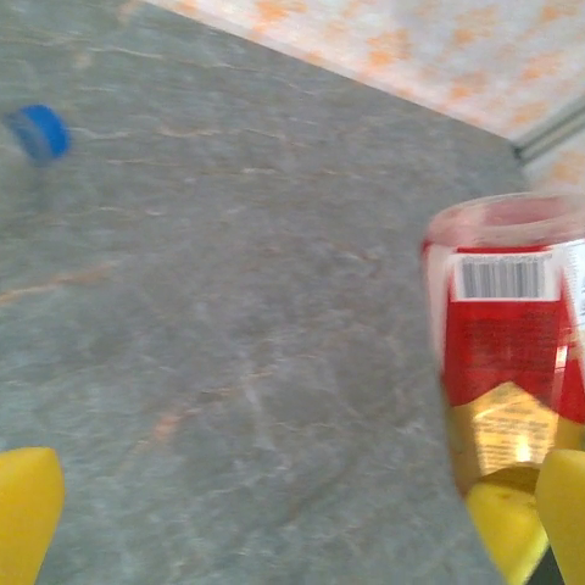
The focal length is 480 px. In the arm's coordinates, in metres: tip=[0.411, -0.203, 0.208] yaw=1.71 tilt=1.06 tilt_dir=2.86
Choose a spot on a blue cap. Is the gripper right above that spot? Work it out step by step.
Blue cap: at (43, 132)
Spot straight below the gripper: (76, 509)
Gap right in the image: about -0.062 m
Gap up in the image: about 0.179 m
Image right, in the arm's axes = (cos(yaw), sin(yaw)) = (cos(1.71), sin(1.71)) = (-0.139, 0.990)
Image up, in the arm's axes = (-sin(yaw), cos(yaw)) = (-0.990, -0.139)
Move = gap right * image right + gap up * image up = -0.062 * (-0.139, 0.990) + 0.179 * (-0.990, -0.139) = (-0.169, -0.086) m
New position = tip + move = (0.411, -0.203) + (-0.169, -0.086) = (0.242, -0.289) m
Length of the move = sqrt((-0.169)^2 + (-0.086)^2) = 0.190 m
Lined up (within 0.02 m)? 0.190 >= 0.02, so no
